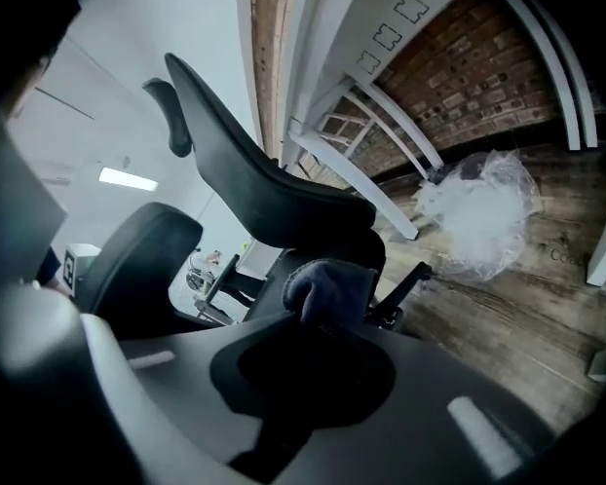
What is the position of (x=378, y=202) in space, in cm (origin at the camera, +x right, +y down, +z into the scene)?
(30.7, -16.7, 54.9)

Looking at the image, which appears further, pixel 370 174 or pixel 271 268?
pixel 271 268

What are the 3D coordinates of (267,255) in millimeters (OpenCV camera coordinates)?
(-812, 299, 3312)

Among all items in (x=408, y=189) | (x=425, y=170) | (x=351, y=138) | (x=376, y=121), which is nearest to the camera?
(x=376, y=121)

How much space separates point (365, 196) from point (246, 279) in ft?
1.95

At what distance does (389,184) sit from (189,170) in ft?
12.23

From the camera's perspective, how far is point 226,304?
136.50 inches

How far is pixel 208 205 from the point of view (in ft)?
9.40

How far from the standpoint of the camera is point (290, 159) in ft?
2.46

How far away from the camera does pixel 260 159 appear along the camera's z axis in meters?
0.21

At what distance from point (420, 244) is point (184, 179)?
402.7 centimetres

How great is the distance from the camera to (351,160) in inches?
47.64

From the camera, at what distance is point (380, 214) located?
3.193ft

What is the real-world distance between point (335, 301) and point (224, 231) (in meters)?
3.41

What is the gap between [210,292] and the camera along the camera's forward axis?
19.78 inches

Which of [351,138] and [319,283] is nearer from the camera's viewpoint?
[319,283]

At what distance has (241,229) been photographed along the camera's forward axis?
3.06m

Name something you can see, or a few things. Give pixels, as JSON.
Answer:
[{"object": "bunched dark blue cloth", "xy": [330, 285]}]
